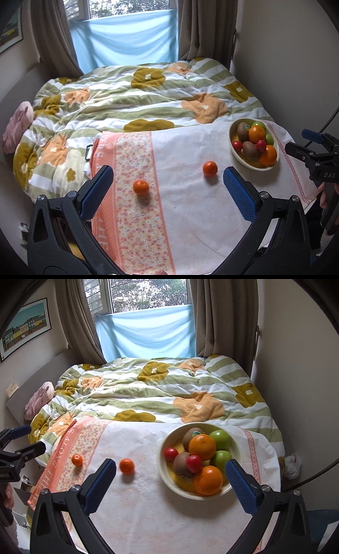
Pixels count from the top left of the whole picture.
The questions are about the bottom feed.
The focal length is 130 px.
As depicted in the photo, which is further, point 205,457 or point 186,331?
point 186,331

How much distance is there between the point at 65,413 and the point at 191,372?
1030 mm

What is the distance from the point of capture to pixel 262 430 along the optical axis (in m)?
0.502

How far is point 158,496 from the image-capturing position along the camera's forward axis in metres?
0.249

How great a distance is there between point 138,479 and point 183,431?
0.166 m

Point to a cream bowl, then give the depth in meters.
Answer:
(167, 480), 0.248 meters

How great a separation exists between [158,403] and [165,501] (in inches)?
21.46

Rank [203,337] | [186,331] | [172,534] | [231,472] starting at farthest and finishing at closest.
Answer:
[186,331]
[203,337]
[172,534]
[231,472]

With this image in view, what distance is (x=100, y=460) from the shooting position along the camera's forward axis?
0.318 meters

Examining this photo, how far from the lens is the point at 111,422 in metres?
0.426

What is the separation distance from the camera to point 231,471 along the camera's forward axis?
0.095 metres

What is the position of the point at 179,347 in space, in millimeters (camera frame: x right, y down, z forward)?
(103, -836, 1252)

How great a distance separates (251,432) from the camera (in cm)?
34.5

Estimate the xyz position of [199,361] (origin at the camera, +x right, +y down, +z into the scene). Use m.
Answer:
(0.264, -0.561, 1.051)

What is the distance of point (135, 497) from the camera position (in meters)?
0.249

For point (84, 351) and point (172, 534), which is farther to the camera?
point (84, 351)

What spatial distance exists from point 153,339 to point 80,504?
1521 millimetres

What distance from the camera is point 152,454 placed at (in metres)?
0.323
